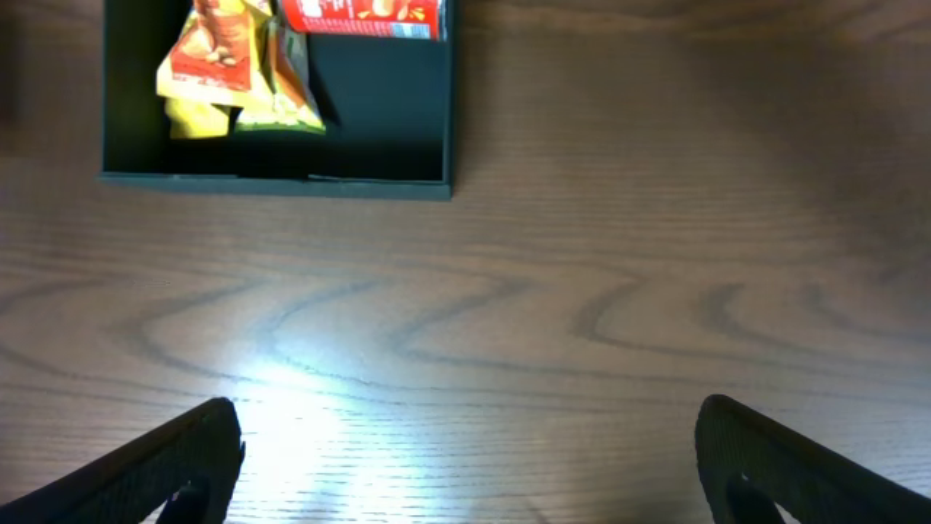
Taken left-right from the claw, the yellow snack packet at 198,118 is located one hundred seventy millimetres left.
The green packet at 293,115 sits two hundred seventy-four millimetres from the gripper's fingertips.
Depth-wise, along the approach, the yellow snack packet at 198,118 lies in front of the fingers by two hundred thirty-nine millimetres.
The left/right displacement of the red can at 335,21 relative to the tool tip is eighty millimetres left.
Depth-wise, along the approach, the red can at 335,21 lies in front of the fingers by two hundred fifty-three millimetres.
